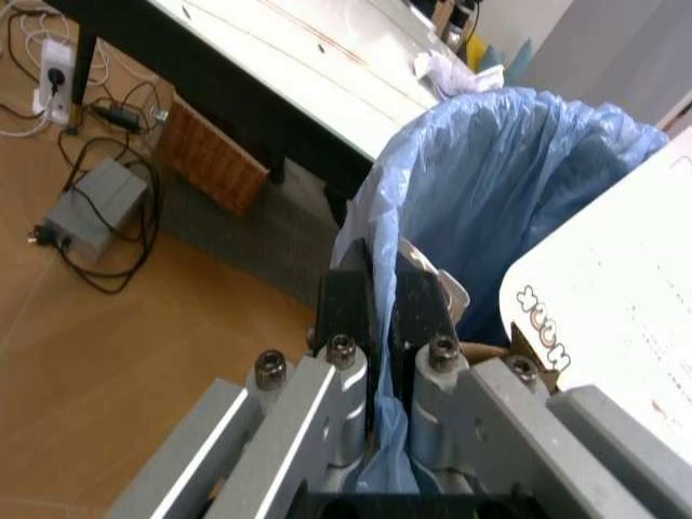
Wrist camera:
Find the distance between pixel (184, 240) and the camera. Tell me briefly.
Roughly 43.9 in.
Camera distance of pixel (148, 357)? Answer in a sentence.
It's 35.1 in away.
please estimate depth for pixel (149, 255)
Tell me briefly.
Around 40.4 in.
How much distance separates the camera from pixel (35, 51)? Tell me briefly.
Roughly 45.1 in from the viewpoint.
please estimate depth for pixel (307, 238)
Tell me briefly.
Close to 51.3 in.
How distant is pixel (35, 51) from pixel (254, 251)? Answer in a sentence.
It comes to 34.0 in.
Please report the distance between the lens and pixel (61, 124). Tell me briefly.
41.9 in, roughly.
I want to know how far pixel (254, 251) is from the camera. Answer in a sentence.
The depth is 46.8 in.
